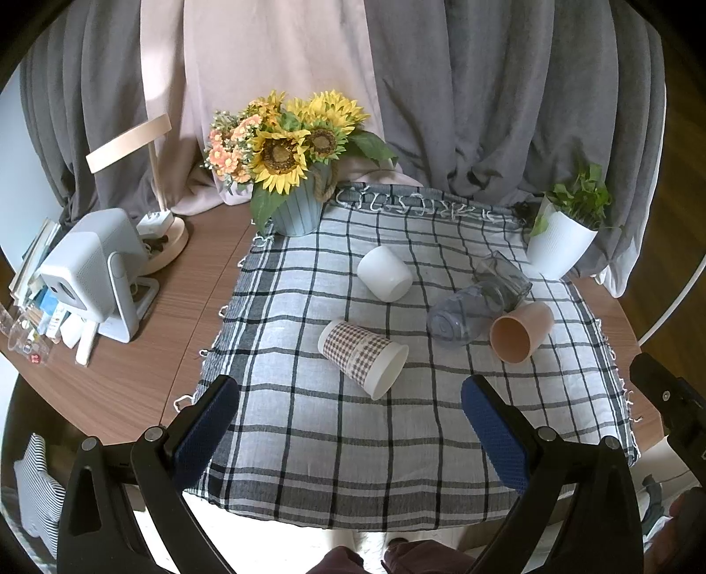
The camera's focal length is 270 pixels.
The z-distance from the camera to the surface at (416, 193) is 22.5 in.
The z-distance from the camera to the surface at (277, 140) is 12.1 in.
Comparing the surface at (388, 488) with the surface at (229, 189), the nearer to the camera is the surface at (388, 488).
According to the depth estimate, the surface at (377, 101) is 18.7 in from the camera.
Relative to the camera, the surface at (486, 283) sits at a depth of 14.5 in.
